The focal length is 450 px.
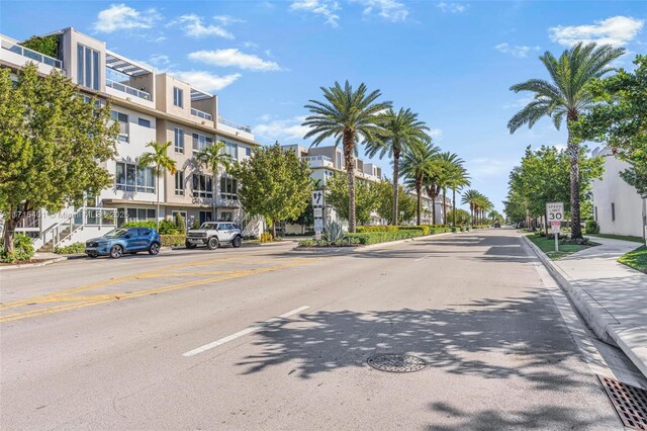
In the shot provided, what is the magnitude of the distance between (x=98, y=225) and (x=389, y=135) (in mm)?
23668

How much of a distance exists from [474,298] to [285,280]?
5.20m

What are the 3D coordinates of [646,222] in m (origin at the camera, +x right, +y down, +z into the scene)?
(18.26, 0.37, 25.70)

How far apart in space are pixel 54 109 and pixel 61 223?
33.2 feet

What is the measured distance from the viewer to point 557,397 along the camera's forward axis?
4309 millimetres

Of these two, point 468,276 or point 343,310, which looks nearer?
point 343,310

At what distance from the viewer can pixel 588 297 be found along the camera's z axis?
363 inches

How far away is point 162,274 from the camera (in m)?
14.4

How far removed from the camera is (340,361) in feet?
17.6

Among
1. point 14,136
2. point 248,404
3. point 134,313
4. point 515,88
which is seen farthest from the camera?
point 515,88

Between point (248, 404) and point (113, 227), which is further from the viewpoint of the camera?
point (113, 227)

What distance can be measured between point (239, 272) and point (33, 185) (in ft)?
38.4

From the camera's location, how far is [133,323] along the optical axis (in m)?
7.43

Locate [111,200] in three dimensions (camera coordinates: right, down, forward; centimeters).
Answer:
(-1586, -110, 3403)

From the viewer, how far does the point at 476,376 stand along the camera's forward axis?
15.9 feet

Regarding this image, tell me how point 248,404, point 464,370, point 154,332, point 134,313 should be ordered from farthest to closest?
point 134,313 → point 154,332 → point 464,370 → point 248,404

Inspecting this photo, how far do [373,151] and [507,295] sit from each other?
36631mm

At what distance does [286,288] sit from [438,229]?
56.5m

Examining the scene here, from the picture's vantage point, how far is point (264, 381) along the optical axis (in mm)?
4668

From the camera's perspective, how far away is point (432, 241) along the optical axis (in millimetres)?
40000

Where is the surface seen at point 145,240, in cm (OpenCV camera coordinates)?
(-1058, 147, 2695)

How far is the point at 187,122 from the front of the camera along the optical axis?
1634 inches

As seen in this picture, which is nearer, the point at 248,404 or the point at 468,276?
the point at 248,404
